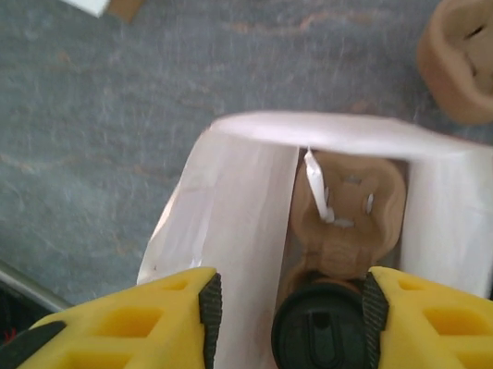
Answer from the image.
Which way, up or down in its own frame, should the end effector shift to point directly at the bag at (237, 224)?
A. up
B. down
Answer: B.
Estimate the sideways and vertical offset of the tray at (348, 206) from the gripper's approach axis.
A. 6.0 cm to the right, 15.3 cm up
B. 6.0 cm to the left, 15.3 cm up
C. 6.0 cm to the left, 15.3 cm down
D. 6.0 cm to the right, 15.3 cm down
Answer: D.
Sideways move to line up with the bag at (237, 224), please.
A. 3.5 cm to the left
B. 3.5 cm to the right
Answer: A.
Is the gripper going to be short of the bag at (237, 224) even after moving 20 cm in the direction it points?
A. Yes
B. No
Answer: B.
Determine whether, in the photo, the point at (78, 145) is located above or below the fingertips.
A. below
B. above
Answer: B.
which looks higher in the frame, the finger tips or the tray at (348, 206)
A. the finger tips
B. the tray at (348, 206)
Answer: B.
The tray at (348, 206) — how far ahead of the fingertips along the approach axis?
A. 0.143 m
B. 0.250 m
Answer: B.
